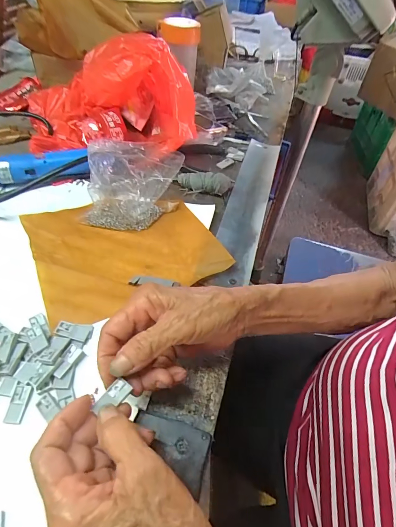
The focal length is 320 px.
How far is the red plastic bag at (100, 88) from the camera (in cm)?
49.0
